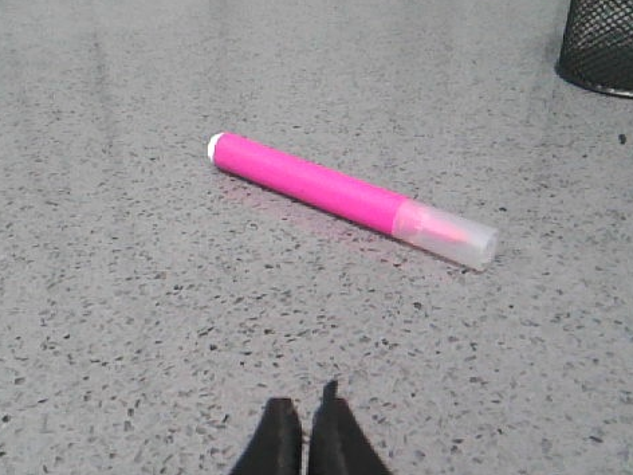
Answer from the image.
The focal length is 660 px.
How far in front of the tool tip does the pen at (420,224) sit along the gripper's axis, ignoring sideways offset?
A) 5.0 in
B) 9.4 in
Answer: A
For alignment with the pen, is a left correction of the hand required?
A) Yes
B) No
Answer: B
